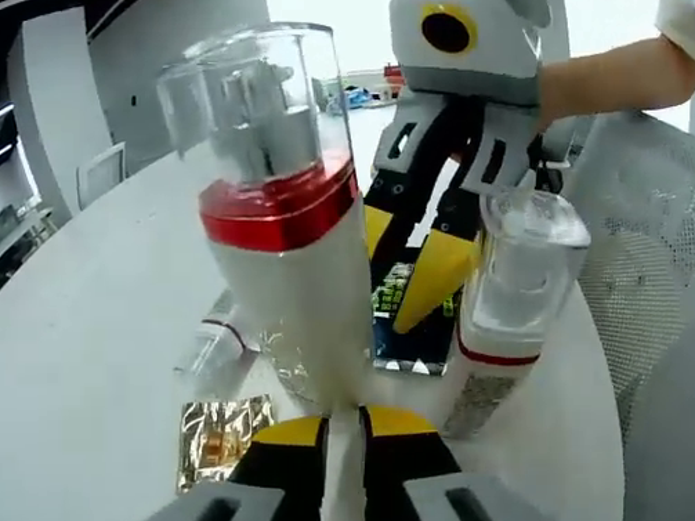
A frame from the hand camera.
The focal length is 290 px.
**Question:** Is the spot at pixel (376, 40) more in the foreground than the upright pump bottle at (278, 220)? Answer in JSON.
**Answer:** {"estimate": false}

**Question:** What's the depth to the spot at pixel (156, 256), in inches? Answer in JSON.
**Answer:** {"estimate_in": 12.3}

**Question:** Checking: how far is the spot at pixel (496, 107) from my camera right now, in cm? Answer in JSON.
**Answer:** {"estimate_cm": 12.2}

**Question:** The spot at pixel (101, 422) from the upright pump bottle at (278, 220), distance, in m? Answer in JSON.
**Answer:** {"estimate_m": 0.222}

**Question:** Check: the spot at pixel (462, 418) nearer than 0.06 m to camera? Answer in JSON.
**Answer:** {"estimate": false}

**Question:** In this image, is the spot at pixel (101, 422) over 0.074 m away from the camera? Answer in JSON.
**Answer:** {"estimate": true}

